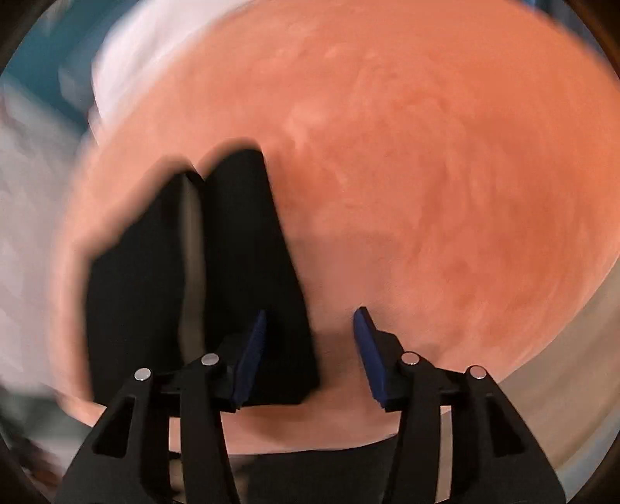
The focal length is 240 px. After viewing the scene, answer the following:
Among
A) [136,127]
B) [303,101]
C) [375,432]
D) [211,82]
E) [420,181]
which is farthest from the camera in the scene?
[136,127]

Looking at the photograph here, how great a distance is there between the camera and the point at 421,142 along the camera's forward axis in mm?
138

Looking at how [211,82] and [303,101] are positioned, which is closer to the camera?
[303,101]

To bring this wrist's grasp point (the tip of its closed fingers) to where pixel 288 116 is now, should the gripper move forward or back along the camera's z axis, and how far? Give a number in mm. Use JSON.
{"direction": "forward", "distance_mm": 67}

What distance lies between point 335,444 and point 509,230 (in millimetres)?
171

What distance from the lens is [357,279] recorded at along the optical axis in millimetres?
137

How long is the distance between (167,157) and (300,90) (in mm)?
209

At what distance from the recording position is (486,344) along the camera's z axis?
9.7 cm

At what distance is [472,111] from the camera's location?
0.401 ft

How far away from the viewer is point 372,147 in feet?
0.50

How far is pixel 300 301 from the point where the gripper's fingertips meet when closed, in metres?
0.01

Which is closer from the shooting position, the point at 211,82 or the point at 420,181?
the point at 420,181

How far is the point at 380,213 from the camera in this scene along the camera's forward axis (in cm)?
13.9

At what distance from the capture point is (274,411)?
0.439ft

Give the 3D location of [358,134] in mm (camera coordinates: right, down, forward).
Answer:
(37, -87, 159)

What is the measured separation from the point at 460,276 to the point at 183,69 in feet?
2.59

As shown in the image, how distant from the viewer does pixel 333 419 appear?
0.390 ft

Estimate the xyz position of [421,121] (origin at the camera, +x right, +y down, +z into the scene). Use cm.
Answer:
(8.2, -9.5, 14.0)

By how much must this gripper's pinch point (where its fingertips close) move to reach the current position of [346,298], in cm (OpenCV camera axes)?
(2.1, -0.9, 0.7)

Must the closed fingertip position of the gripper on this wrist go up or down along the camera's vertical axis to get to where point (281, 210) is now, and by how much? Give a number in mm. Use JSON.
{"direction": "up", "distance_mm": 65}

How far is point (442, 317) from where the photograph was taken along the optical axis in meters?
0.11

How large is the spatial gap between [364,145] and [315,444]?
206mm

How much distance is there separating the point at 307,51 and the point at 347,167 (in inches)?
8.39

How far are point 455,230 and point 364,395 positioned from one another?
0.362 feet

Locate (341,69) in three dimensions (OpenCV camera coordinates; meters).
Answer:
(0.034, -0.186, 0.190)

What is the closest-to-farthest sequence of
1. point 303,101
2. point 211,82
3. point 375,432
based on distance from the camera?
1. point 375,432
2. point 303,101
3. point 211,82

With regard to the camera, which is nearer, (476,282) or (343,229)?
(476,282)
